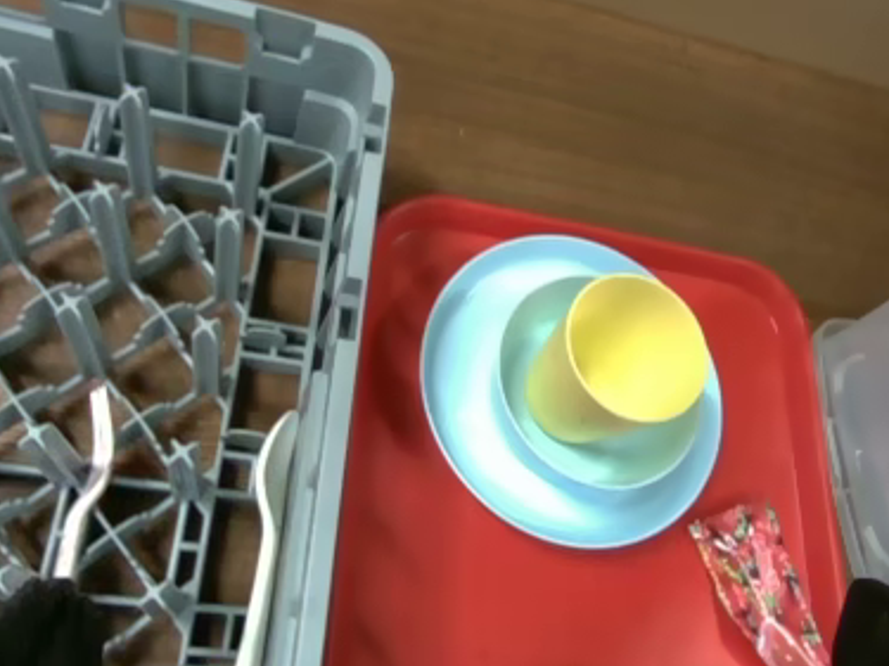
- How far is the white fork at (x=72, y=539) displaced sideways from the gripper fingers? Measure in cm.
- 17 cm left, approximately.
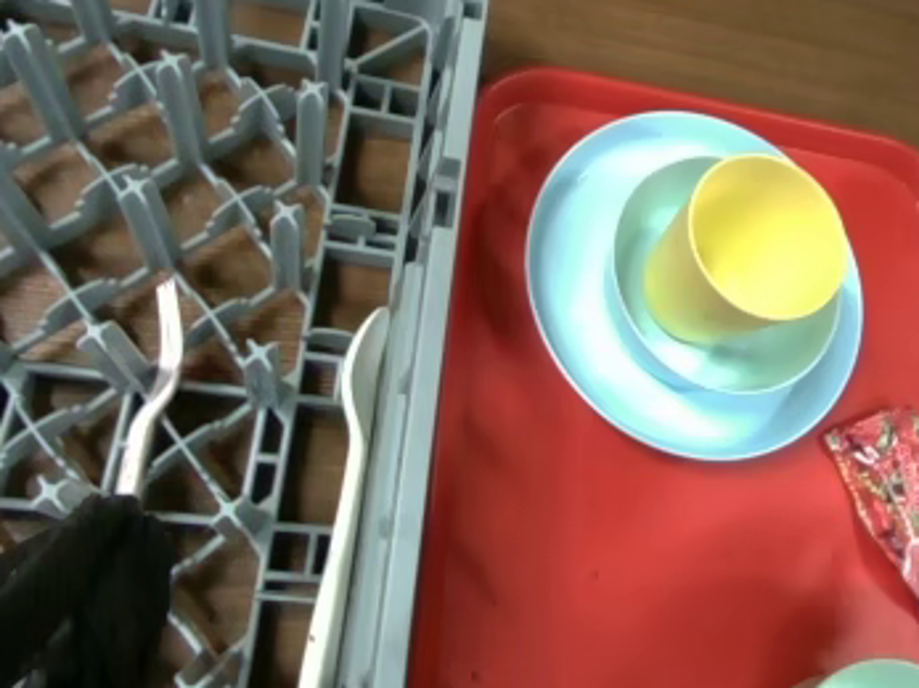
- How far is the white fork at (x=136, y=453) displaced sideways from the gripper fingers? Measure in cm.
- 17 cm left, approximately.
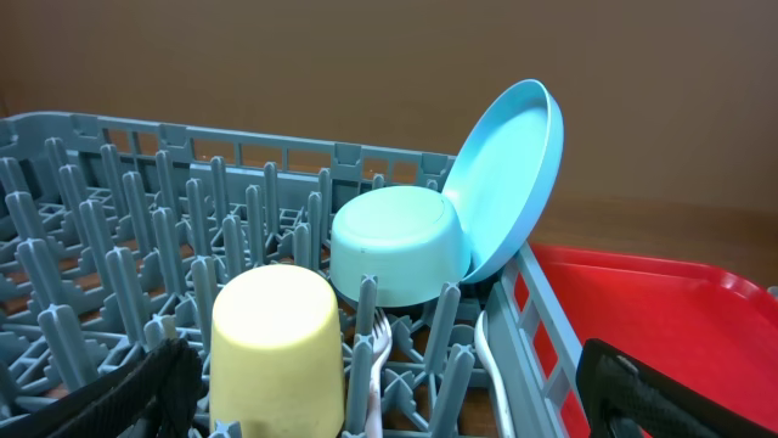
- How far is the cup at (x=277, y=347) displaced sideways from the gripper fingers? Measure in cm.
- 5 cm left, approximately.
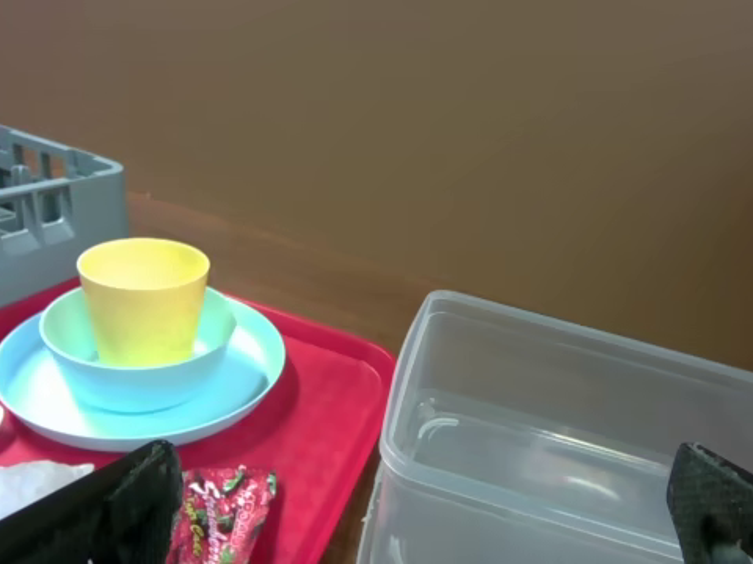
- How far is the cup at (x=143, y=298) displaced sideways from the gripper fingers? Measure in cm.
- 17 cm left, approximately.
